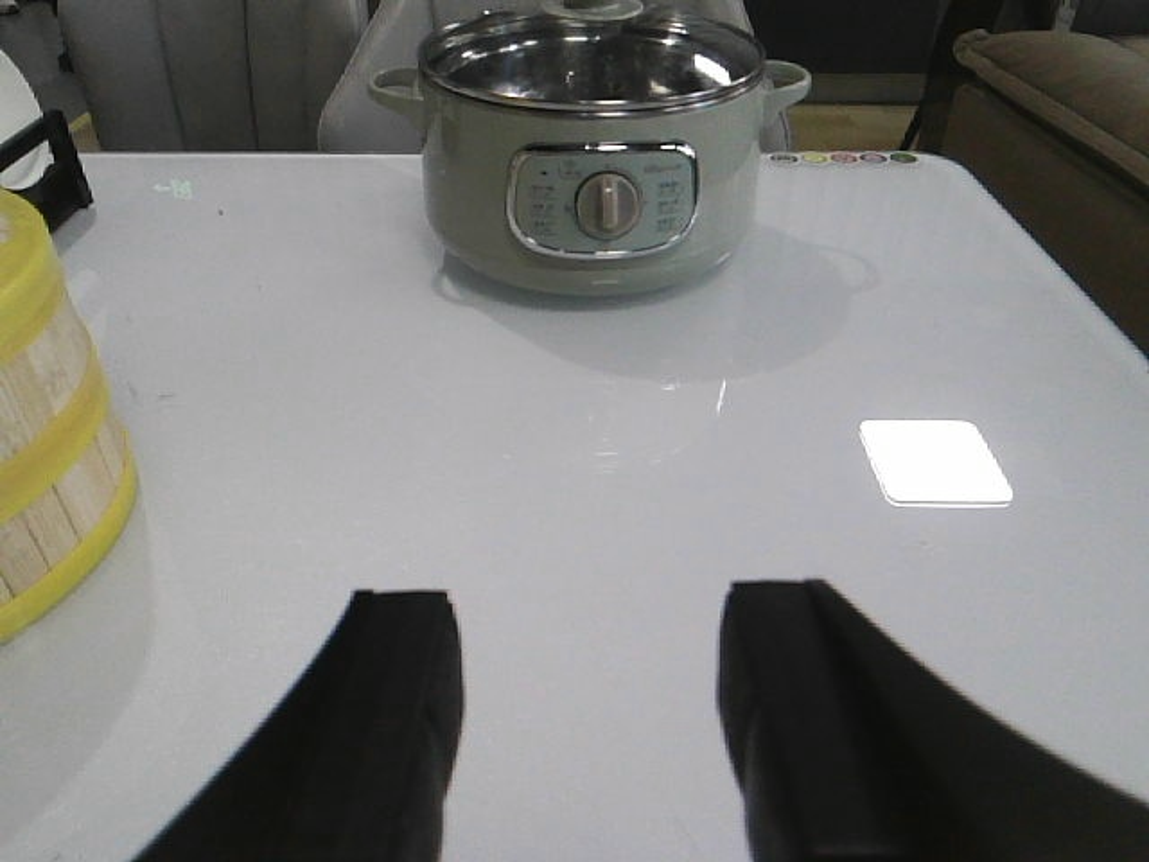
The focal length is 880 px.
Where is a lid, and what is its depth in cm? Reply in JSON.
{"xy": [499, 54], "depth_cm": 64.3}
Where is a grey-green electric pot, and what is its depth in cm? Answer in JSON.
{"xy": [593, 144], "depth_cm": 53.1}
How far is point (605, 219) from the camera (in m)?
0.55
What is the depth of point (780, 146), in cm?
92.0
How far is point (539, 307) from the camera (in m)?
0.62
